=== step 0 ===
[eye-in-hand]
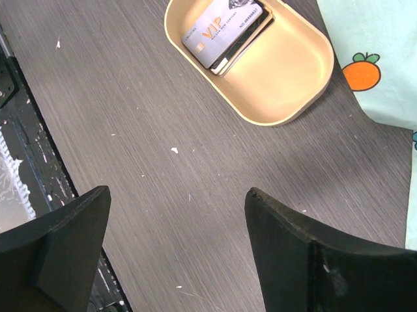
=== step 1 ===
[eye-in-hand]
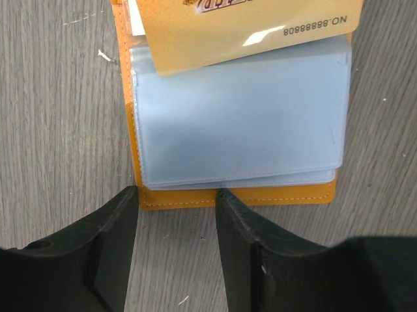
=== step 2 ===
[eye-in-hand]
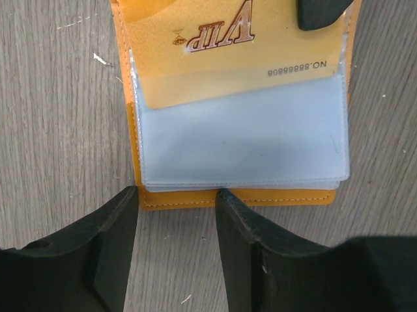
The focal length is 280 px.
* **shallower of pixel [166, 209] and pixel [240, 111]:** Pixel [240, 111]
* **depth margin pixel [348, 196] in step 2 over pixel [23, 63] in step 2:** 3.7 centimeters
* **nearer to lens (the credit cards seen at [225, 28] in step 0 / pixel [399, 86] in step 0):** Pixel [399, 86] in step 0
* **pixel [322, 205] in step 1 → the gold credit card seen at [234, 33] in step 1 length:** 10.3 centimeters
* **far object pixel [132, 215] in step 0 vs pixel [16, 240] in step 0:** Pixel [132, 215] in step 0
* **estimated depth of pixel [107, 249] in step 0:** 41.9 centimeters
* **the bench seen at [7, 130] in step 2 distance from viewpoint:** 13.3 centimeters
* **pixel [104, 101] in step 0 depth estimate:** 41.0 centimeters
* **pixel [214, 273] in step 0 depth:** 35.5 centimeters
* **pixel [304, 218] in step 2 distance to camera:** 16.3 centimeters
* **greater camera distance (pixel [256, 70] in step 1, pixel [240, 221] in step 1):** Pixel [256, 70] in step 1
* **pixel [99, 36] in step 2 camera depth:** 12.3 centimeters
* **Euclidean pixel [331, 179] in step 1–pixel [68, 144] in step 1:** 13.3 centimeters
